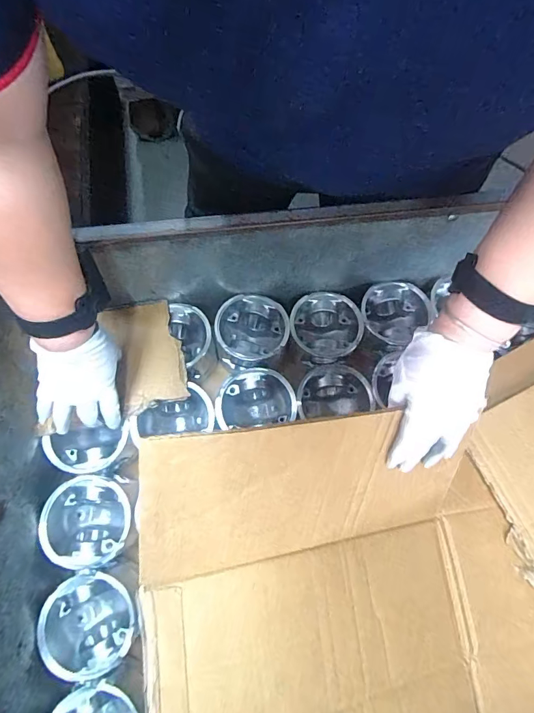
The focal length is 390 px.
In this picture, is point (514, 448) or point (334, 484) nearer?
point (334, 484)

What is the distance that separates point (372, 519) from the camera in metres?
0.453

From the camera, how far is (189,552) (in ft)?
1.190

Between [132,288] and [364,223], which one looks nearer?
[364,223]

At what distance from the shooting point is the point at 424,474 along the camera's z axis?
0.445 metres

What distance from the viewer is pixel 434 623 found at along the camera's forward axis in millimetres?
463

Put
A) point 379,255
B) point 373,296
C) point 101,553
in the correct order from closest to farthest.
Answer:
point 101,553 < point 379,255 < point 373,296

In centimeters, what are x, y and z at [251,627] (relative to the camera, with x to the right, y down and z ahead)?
(-1.7, 28.4, 40.4)

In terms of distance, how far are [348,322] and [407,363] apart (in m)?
0.291

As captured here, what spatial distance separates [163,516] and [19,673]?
310 mm

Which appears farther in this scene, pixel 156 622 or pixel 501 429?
pixel 501 429

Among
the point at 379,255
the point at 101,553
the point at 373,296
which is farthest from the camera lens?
the point at 373,296

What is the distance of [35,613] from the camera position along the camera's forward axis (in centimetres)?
47.1

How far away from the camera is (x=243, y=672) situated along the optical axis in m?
0.392

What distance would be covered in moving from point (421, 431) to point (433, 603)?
258 millimetres

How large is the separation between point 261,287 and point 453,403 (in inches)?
13.31

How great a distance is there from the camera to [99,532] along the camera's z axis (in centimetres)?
53.5

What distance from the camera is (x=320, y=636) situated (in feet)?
1.390

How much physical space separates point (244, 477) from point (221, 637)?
19.0 centimetres

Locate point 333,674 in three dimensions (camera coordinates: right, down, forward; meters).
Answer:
(0.072, 0.344, 0.418)

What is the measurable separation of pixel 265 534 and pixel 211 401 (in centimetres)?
21.0

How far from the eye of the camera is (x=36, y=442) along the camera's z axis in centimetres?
52.2

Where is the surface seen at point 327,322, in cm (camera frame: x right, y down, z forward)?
(10.3, -5.8, 65.2)
